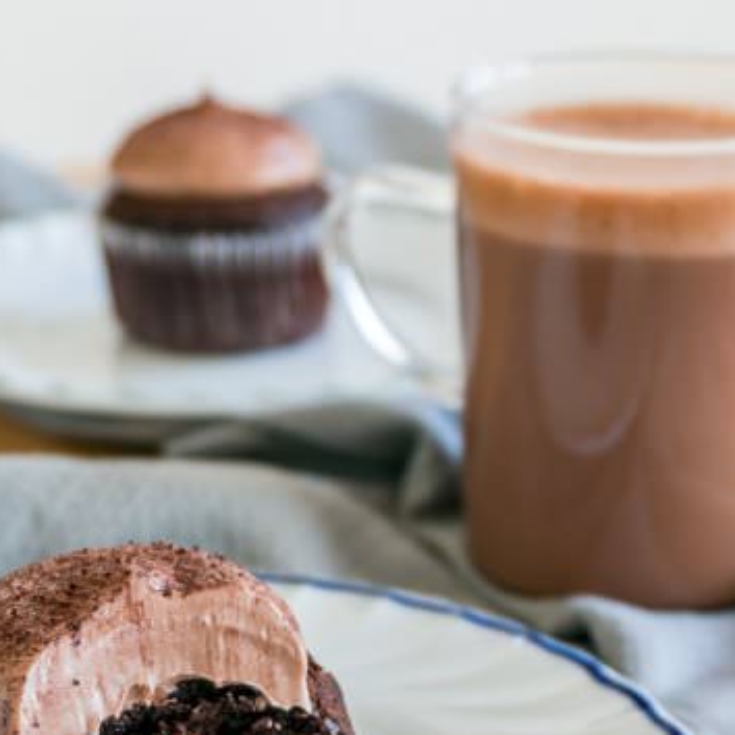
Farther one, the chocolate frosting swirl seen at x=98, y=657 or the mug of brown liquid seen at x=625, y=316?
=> the mug of brown liquid
